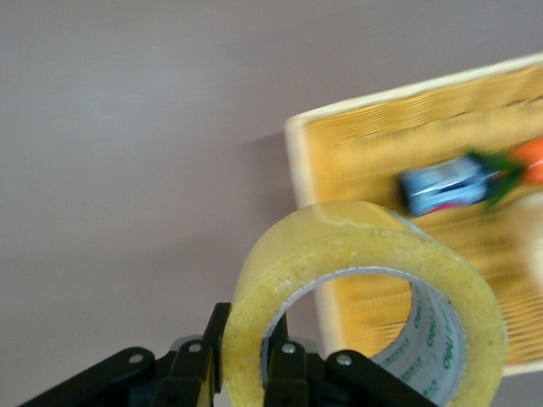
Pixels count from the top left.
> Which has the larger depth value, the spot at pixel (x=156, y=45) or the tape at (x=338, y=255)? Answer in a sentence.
Of the spot at pixel (x=156, y=45) and the tape at (x=338, y=255), the one with the larger depth is the spot at pixel (x=156, y=45).
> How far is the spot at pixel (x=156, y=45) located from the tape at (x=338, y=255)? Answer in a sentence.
The segment joining the spot at pixel (x=156, y=45) and the tape at (x=338, y=255) has a length of 296 mm.
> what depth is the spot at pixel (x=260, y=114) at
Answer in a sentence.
The spot at pixel (x=260, y=114) sits 329 mm from the camera.
